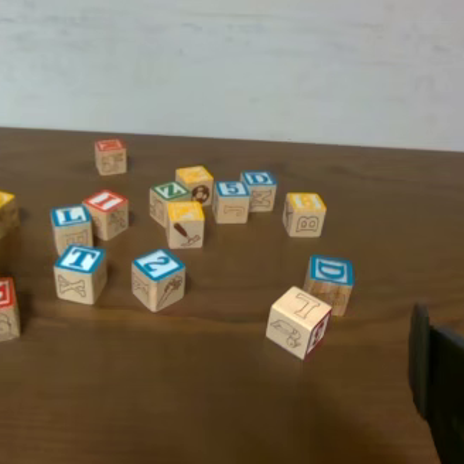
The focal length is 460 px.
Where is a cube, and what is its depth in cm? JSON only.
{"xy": [81, 268], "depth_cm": 33.2}
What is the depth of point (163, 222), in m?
0.430
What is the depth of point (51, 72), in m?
0.587
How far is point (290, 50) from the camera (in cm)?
56.2
